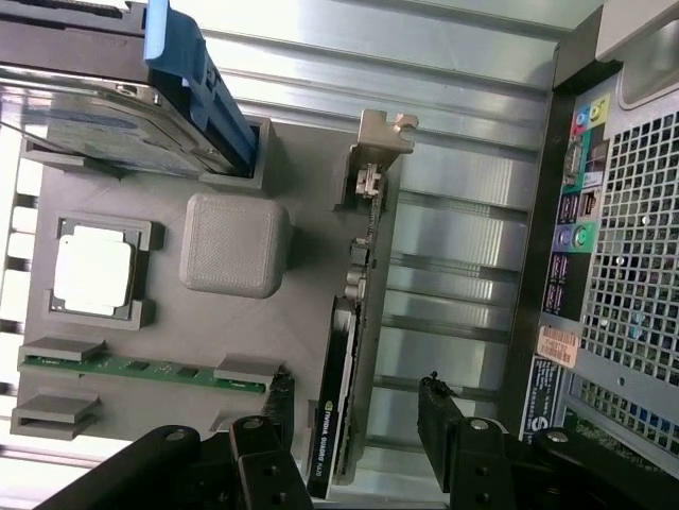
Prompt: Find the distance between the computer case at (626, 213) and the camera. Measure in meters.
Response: 0.201m

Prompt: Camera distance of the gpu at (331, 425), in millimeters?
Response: 189mm

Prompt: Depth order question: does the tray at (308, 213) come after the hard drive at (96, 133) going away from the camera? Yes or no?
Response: Yes

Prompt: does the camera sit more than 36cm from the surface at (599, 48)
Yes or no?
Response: No

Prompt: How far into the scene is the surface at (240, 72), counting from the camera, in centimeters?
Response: 26.3cm

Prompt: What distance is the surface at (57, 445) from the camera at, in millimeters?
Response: 266mm

